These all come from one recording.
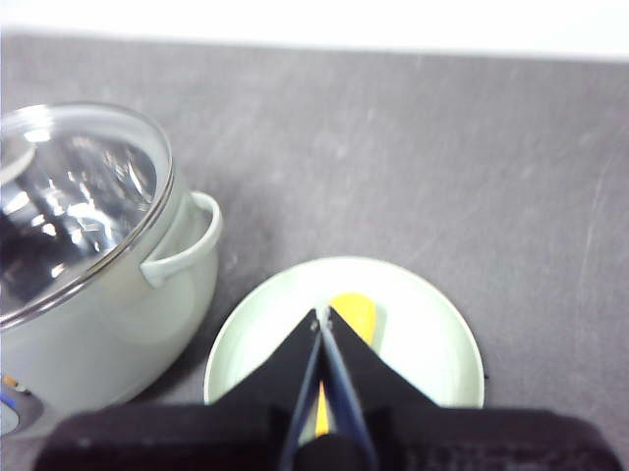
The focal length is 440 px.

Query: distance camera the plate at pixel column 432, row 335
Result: 355 millimetres
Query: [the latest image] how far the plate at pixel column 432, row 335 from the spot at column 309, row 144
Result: 311 millimetres
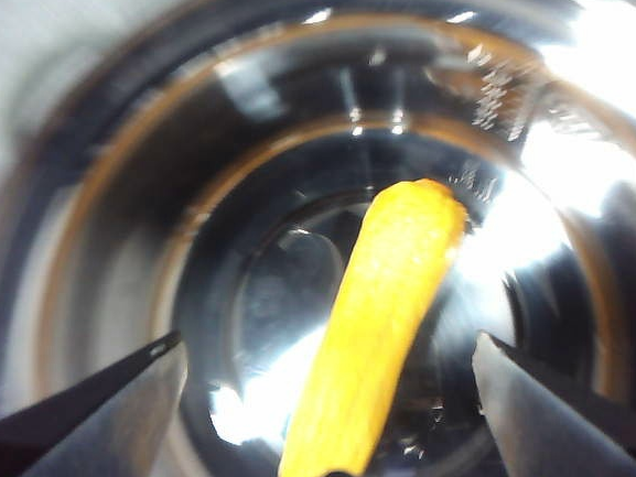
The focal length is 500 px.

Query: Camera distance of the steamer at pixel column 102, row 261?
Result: 184 millimetres
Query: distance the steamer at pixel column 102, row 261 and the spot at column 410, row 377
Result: 132 millimetres
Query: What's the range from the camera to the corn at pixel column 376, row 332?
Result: 171 millimetres
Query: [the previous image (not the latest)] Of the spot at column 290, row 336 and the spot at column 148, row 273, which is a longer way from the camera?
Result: the spot at column 148, row 273
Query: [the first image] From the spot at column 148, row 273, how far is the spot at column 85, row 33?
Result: 854 millimetres
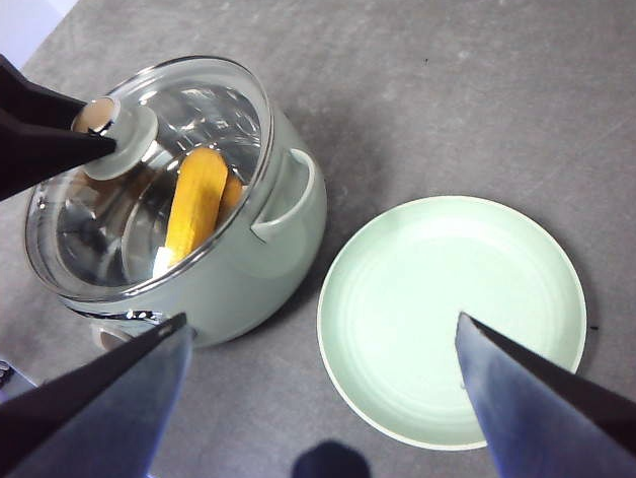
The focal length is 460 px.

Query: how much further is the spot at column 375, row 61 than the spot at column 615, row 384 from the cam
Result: 241 millimetres
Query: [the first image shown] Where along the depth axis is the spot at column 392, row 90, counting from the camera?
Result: 642 millimetres
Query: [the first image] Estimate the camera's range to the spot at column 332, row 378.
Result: 103 millimetres
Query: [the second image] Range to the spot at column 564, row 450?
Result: 90 millimetres
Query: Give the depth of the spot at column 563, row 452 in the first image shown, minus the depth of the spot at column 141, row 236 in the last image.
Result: -407 millimetres
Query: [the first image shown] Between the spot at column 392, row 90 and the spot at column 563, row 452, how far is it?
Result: 638 millimetres
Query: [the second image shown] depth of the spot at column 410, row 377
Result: 211 millimetres
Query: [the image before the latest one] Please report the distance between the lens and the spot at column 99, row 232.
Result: 183 millimetres
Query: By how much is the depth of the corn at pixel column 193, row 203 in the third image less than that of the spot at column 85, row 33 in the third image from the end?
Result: 503 millimetres
